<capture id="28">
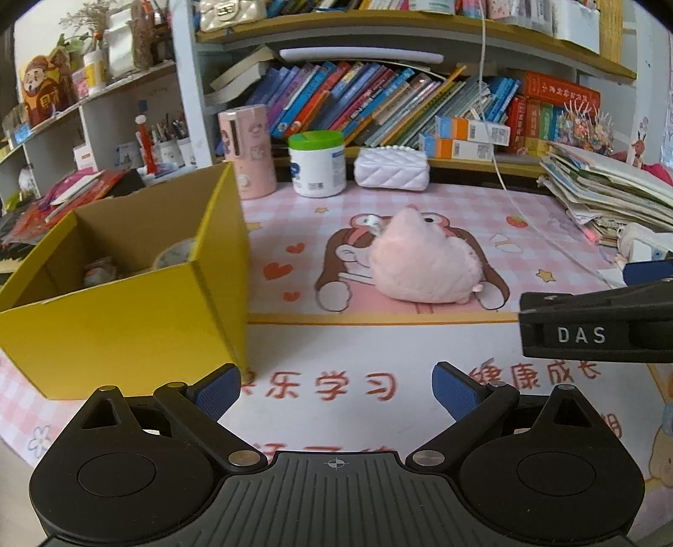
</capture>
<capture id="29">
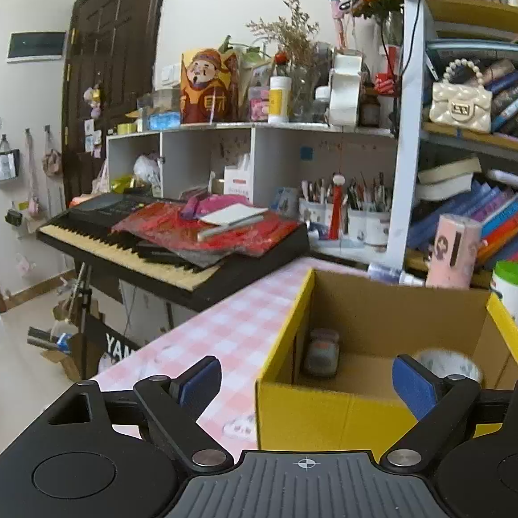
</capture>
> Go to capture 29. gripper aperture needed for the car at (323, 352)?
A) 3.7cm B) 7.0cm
A
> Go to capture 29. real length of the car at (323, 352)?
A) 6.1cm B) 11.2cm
A
